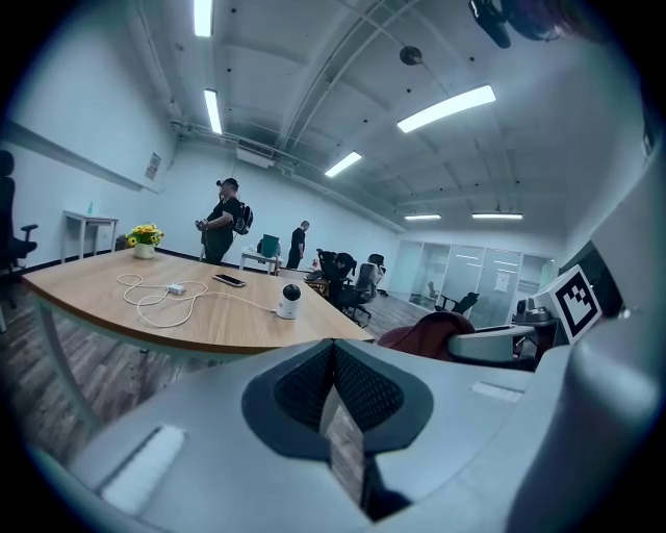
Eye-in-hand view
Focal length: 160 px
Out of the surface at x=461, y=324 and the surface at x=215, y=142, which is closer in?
The surface at x=461, y=324
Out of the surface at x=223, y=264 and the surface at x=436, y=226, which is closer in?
The surface at x=223, y=264
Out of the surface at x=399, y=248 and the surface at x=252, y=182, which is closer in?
The surface at x=252, y=182
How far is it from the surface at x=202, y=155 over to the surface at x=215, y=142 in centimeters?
50 cm
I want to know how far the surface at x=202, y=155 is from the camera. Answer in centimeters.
289 cm
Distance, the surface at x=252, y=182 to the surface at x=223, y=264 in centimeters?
230 cm
